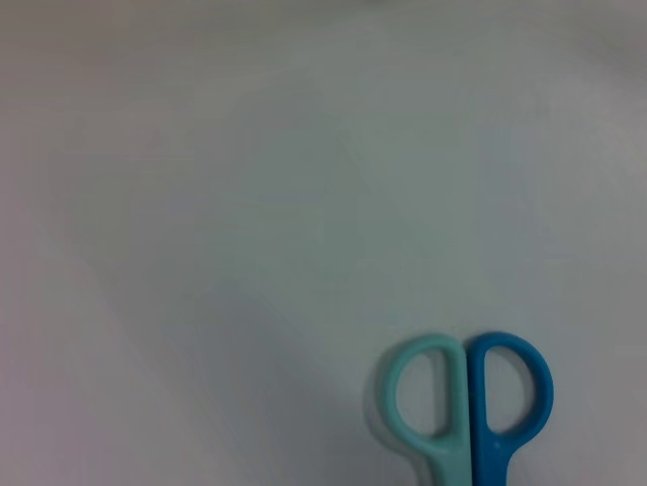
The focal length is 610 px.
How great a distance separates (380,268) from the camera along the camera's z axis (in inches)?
7.70

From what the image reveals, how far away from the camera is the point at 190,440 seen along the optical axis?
0.611ft

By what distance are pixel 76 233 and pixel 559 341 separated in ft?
0.508

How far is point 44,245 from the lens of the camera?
186mm

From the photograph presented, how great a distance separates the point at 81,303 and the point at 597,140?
0.566 feet

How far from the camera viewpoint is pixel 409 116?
200mm

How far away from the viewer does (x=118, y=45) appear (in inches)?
7.56

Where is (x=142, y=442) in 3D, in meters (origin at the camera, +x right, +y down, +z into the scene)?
(-0.052, 0.059, 0.185)

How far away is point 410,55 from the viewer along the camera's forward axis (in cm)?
20.1

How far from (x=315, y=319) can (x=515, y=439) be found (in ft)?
0.236

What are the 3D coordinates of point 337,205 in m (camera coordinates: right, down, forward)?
(0.006, -0.013, 0.196)

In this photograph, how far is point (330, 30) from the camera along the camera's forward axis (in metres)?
0.199

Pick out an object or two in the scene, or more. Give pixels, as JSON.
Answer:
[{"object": "rings", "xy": [470, 393]}]

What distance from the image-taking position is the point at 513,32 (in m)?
0.205

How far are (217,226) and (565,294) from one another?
114 millimetres
